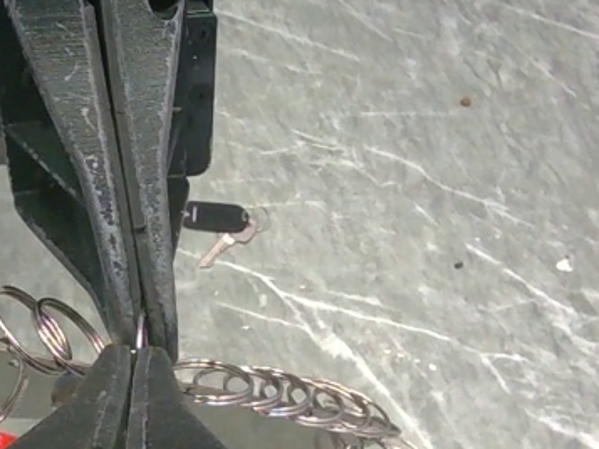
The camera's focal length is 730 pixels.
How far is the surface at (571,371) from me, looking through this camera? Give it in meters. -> about 0.500 meters
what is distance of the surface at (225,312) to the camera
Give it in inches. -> about 18.2 inches
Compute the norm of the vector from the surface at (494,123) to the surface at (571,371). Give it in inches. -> about 8.2 inches
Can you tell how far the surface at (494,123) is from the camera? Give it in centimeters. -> about 61.5 centimeters
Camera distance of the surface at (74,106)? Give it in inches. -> about 6.1 inches
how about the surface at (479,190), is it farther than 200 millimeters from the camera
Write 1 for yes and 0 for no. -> 1
